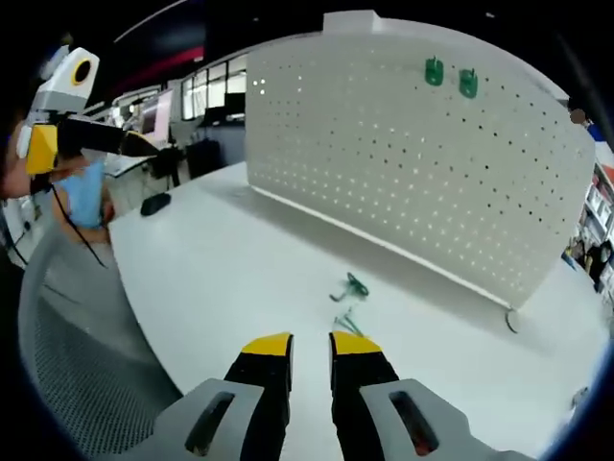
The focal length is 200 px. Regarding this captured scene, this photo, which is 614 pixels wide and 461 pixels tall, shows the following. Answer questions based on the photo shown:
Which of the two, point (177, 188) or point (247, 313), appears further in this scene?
point (177, 188)

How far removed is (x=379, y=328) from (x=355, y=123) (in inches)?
12.00

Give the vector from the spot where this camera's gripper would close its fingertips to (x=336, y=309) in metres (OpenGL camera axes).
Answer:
(0.022, -0.038, -0.124)

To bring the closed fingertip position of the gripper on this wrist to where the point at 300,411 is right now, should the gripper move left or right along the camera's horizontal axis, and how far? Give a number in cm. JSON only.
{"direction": "left", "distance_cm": 2.1}

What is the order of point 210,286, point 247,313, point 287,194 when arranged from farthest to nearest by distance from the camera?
1. point 287,194
2. point 210,286
3. point 247,313

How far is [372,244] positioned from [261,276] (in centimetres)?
20.7

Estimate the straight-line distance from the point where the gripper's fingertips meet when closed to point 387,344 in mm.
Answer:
138

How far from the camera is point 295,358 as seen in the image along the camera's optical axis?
0.20 metres

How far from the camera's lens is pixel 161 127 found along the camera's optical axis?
0.56m

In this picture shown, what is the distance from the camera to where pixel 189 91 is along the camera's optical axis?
356.5 cm

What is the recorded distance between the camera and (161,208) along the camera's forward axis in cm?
42.6

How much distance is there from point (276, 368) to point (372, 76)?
13.85 inches

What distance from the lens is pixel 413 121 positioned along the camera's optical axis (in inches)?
9.10

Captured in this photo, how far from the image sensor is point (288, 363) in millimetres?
74

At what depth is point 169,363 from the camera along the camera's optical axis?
0.16 meters

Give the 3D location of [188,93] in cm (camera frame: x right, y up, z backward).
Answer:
(-319.2, 376.7, -358.2)

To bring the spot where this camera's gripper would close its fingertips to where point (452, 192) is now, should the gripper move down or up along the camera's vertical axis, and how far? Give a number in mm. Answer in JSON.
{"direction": "up", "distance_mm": 123}

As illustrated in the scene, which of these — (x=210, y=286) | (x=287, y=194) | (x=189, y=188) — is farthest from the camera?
(x=189, y=188)

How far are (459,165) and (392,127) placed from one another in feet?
0.37

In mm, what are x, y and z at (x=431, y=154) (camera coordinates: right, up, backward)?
(175, 121, -240)

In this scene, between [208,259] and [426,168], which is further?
[208,259]

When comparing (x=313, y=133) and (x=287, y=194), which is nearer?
(x=313, y=133)

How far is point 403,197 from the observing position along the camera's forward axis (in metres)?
0.30

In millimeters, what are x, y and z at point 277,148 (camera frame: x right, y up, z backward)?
(-71, 193, -407)

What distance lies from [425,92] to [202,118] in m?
3.01

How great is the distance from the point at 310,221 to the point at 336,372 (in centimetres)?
35.3

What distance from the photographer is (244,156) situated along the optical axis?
211.3 centimetres
